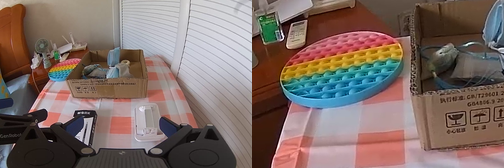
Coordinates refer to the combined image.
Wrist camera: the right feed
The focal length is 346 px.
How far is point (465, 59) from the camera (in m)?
0.435
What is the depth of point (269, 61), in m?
0.693
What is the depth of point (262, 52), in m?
0.730
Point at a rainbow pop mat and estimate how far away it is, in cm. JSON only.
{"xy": [345, 66], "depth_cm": 50.8}
